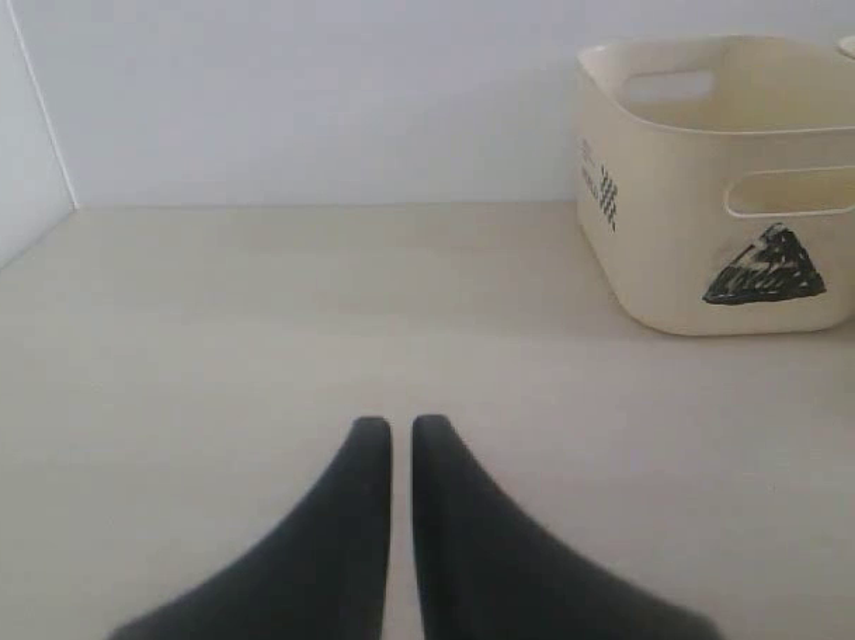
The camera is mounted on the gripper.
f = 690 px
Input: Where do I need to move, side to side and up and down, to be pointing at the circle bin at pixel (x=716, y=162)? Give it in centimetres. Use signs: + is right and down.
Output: [16.7, -1.3]
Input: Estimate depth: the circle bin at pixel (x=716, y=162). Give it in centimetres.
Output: 37.4
